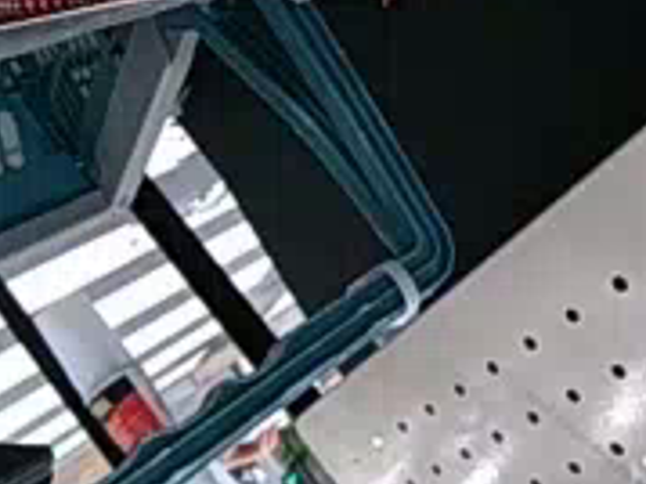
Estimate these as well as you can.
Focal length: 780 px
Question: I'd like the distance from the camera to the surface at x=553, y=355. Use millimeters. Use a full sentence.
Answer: From the viewpoint of this photo, the surface at x=553, y=355 is 329 millimeters away.

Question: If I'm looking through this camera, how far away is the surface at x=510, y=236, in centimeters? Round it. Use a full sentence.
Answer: From the viewpoint of this photo, the surface at x=510, y=236 is 35 centimeters away.

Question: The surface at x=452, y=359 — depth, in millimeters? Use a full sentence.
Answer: The distance from the camera to the surface at x=452, y=359 is 375 millimeters.

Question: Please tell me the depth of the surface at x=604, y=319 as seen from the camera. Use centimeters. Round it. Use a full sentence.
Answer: The surface at x=604, y=319 lies at roughly 30 centimeters from the camera.

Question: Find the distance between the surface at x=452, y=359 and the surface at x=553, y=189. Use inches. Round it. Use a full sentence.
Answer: The distance separating the surface at x=452, y=359 and the surface at x=553, y=189 is roughly 4 inches.

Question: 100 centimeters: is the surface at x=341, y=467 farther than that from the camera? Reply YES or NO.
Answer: NO

